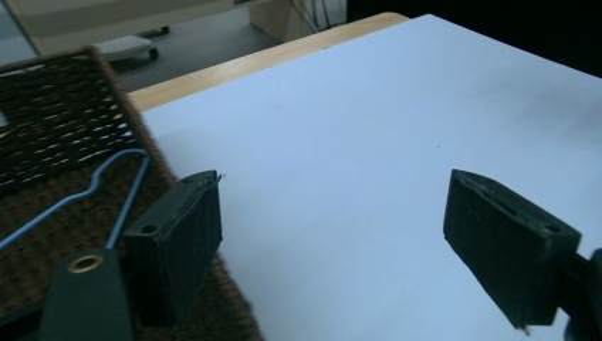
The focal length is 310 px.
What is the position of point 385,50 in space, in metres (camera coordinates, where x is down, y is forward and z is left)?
(-0.209, 0.534, -0.146)

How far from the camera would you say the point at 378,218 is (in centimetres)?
29.6

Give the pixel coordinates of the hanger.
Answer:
(48, 213)

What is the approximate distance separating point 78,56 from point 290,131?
8.86 inches

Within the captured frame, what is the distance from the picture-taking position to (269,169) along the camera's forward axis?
1.109ft

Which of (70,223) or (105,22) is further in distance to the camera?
(105,22)

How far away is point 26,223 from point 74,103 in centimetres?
12.2

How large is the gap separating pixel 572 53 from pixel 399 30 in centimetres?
53.9

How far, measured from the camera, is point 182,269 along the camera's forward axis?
2.79 inches

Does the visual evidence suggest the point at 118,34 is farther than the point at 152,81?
No

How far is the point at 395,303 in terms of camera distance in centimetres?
24.0

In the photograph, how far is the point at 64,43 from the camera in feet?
3.724

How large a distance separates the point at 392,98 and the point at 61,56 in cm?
37.9

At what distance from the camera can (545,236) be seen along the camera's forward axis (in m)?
0.063

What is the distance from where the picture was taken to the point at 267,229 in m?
0.286

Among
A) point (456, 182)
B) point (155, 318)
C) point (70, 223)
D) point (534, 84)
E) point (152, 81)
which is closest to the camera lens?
point (155, 318)

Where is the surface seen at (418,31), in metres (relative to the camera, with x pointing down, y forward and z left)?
(-0.267, 0.589, -0.224)

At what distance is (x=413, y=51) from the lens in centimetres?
53.1
